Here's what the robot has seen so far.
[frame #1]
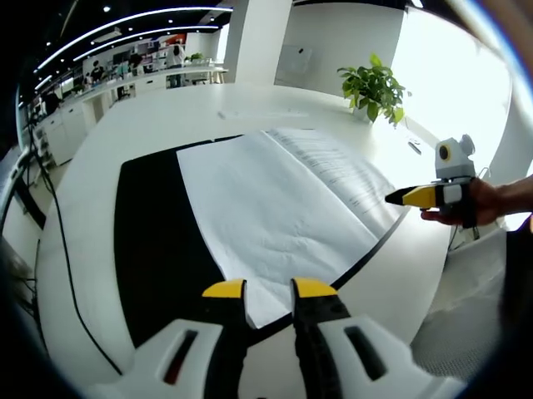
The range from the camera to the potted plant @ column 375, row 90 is 0.581 m.
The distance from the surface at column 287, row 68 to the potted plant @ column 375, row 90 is 2.928 m.
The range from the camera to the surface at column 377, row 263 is 0.181 m.
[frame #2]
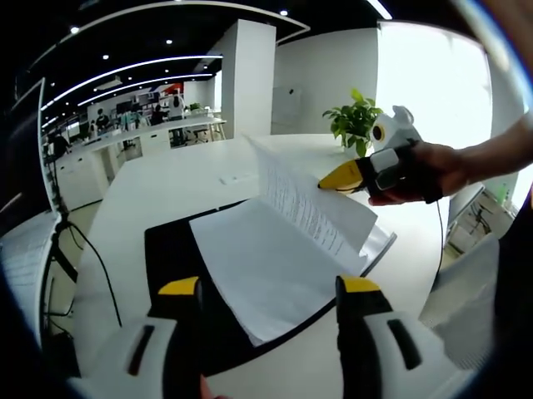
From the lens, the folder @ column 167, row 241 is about 0.302 m away.
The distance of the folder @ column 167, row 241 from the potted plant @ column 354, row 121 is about 0.910 m.
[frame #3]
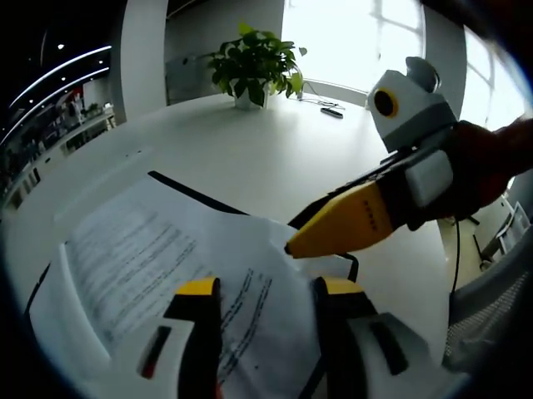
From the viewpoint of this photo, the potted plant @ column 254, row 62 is 0.451 m away.
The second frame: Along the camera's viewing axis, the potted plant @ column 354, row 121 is 0.745 m out.
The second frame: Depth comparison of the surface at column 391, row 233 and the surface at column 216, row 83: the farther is the surface at column 216, row 83.
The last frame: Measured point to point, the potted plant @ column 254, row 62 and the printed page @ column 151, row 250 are 0.599 m apart.
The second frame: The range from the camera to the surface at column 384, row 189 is 0.170 m.
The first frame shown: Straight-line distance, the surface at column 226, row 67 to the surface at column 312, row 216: 3.138 m.
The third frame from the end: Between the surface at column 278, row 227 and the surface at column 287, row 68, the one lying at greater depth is the surface at column 287, row 68.
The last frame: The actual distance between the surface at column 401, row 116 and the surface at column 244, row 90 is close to 0.562 m.
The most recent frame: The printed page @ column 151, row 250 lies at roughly 0.130 m from the camera.
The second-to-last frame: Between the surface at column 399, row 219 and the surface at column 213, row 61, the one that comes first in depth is the surface at column 399, row 219.
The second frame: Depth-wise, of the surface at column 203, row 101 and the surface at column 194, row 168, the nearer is the surface at column 194, row 168.
